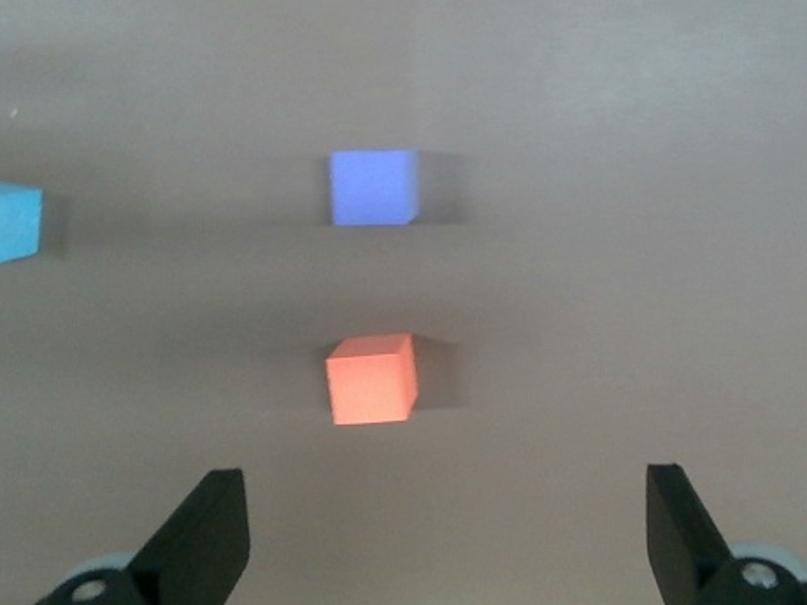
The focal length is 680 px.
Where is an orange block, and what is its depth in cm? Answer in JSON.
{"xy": [372, 376], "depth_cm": 57.2}
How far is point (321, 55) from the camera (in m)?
0.595
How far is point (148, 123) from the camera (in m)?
0.614
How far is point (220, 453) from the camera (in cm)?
66.5
